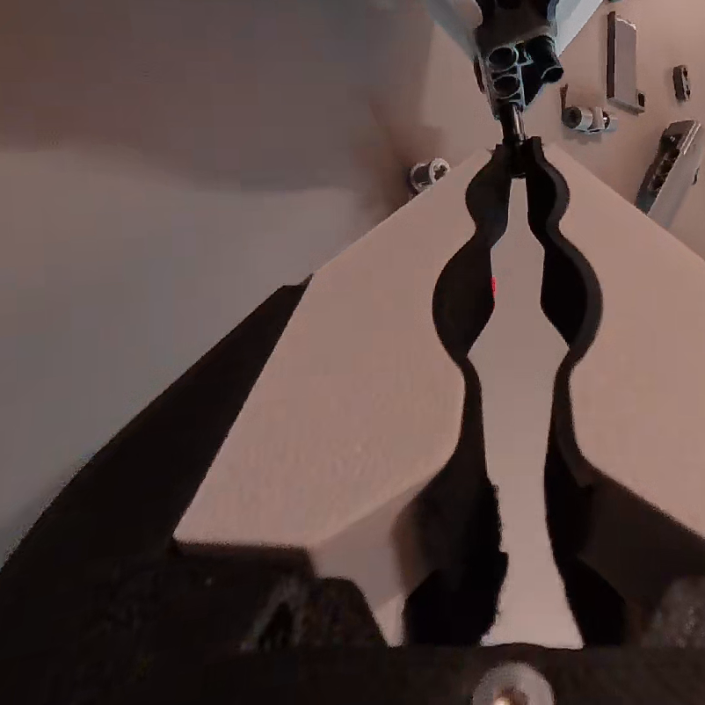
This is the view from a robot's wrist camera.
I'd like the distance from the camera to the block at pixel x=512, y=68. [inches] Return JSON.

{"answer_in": 5}

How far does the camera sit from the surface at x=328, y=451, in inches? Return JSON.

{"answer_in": 3}

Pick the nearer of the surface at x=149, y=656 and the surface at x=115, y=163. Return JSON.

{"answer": "surface at x=149, y=656"}

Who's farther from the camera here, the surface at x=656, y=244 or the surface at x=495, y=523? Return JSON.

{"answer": "surface at x=495, y=523"}

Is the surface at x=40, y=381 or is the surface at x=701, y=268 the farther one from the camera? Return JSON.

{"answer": "surface at x=40, y=381"}

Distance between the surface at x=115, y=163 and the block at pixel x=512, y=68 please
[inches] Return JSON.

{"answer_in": 3}

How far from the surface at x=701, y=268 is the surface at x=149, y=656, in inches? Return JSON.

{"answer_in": 3}

